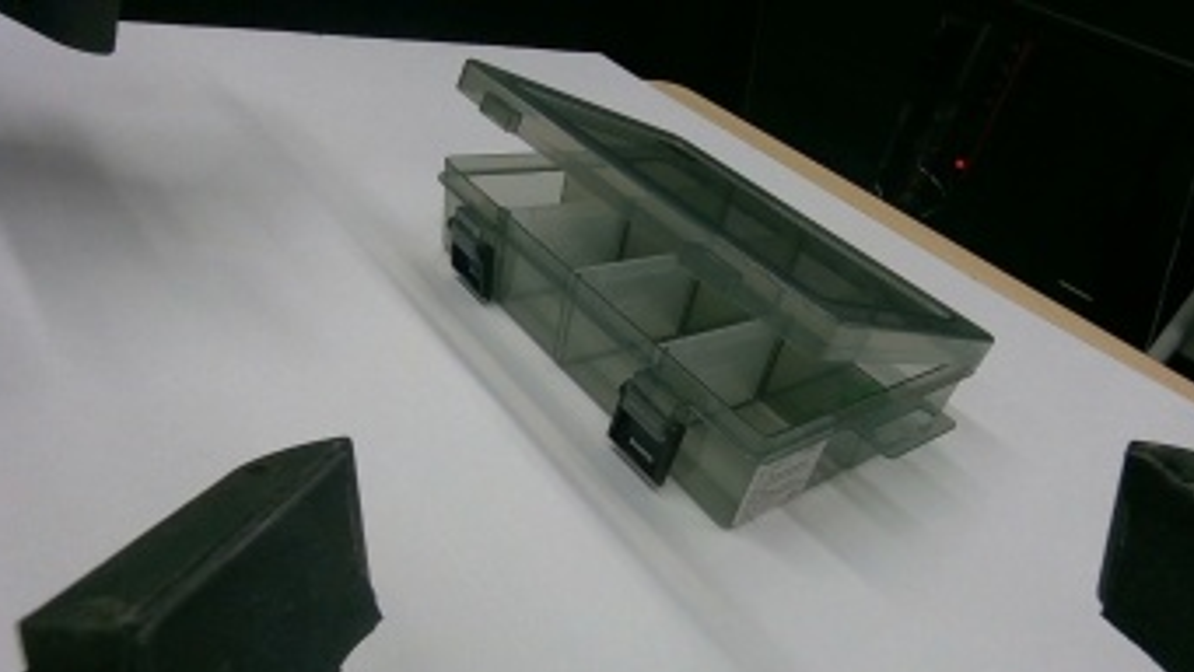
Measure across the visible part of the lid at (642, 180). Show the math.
Real span ≈ 20.6 cm
Opposite edges: (465, 67), (929, 363)
Apparent span = √((929 − 465)² + (363 − 67)²) = 550 px
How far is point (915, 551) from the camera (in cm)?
25.9
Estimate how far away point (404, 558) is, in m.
0.21
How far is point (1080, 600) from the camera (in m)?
0.26
